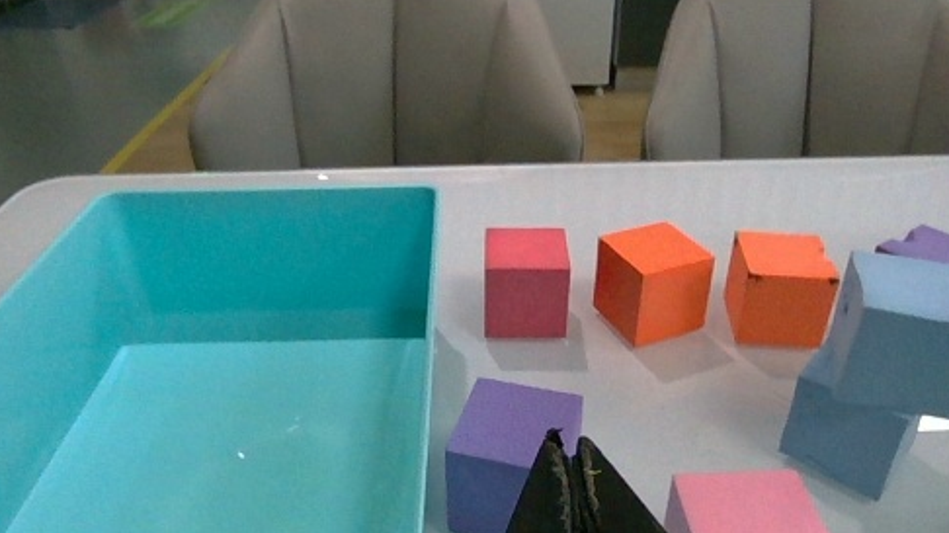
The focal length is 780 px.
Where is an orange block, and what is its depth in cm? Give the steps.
Position in the image: (782, 284)
Edge pixels: (778, 343), (785, 232)
Apparent size = √((785 − 778)² + (343 − 232)²) = 111 px
True size ≈ 8.0 cm
Depth = focal length × true size / apparent size = 780 × 8.0 / 111 = 56.2 cm
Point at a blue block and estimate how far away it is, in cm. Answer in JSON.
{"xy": [908, 323], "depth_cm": 37.5}
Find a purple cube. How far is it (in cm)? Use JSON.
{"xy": [508, 416], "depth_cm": 39.7}
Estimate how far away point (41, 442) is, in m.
0.45
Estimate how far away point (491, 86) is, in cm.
96.4
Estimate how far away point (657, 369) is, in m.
0.53
